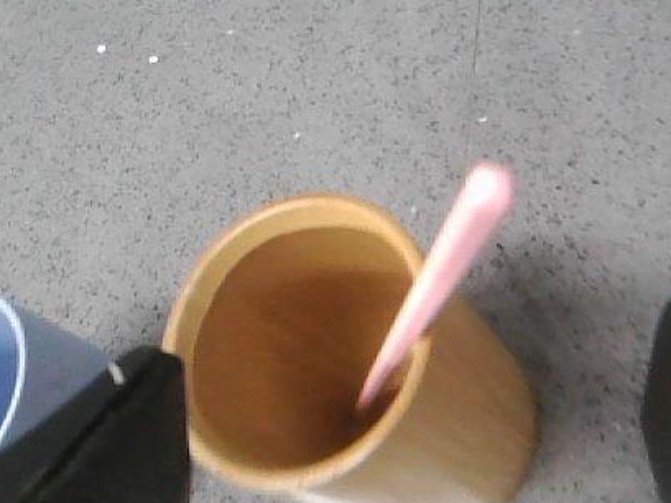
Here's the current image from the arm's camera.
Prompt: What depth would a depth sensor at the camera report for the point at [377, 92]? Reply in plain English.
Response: I'd say 41.4 cm.

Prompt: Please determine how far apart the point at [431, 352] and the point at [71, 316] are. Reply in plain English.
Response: Approximately 28.4 cm.

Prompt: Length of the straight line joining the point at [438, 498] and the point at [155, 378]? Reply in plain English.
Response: They're about 17.6 cm apart.

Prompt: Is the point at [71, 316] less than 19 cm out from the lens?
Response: no

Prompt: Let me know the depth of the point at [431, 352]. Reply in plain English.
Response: 21.1 cm or so.

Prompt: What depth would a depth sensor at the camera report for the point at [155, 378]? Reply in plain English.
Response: 10.7 cm from the camera.

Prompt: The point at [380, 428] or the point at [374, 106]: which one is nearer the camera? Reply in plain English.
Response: Closer: the point at [380, 428]

